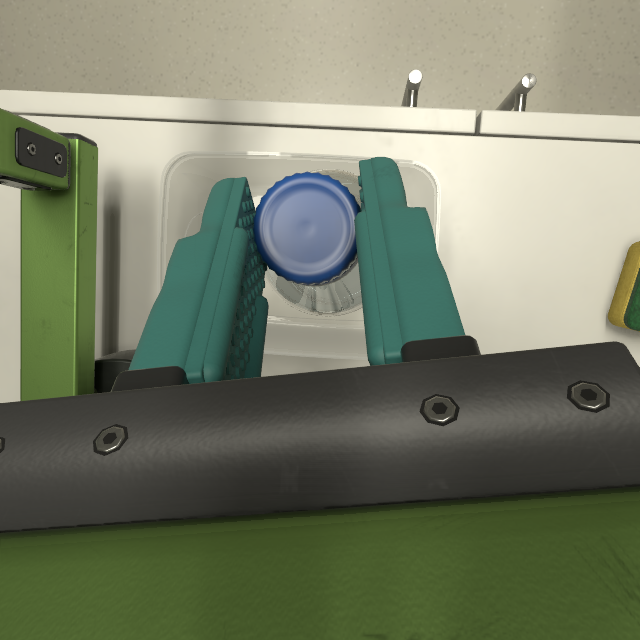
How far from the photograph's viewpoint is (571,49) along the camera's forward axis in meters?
1.098

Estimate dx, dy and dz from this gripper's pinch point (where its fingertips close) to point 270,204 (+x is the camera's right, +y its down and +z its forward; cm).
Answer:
(-1.0, 0.1, -1.4)

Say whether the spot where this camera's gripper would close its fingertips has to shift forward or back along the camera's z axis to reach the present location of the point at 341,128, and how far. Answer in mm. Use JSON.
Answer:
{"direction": "forward", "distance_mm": 237}

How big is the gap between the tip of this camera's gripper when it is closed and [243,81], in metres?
1.155

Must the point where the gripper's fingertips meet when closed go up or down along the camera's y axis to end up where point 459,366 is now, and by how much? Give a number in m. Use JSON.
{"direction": "down", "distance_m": 0.039}

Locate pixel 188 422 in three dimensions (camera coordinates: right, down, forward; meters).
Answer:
(-0.018, 0.014, 0.067)

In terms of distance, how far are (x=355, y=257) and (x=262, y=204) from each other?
2.9 cm

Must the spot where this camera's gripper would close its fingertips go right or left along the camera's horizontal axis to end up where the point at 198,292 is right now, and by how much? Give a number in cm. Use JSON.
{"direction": "left", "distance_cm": 2.2}

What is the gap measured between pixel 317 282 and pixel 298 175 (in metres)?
0.029

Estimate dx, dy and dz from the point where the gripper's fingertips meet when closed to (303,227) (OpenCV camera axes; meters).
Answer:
(-0.001, 0.008, -0.014)

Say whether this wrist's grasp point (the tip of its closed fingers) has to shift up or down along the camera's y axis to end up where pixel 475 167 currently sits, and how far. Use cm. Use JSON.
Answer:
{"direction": "up", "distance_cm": 8.3}

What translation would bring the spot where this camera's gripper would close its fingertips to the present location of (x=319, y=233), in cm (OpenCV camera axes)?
(0.3, 0.9, -1.4)

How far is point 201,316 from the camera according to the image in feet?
0.324

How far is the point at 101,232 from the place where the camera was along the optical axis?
1.336 ft

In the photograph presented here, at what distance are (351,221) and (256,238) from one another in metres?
0.026

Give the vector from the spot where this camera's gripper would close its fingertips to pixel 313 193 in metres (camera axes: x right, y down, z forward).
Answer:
(0.001, -0.001, -0.015)

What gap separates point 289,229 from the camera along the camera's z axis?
0.447ft

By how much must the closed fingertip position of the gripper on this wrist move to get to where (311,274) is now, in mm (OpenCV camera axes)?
(1, 20, -13)

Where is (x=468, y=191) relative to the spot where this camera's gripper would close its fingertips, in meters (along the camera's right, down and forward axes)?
(0.116, -0.065, 0.230)

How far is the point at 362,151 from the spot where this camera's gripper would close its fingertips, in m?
0.255
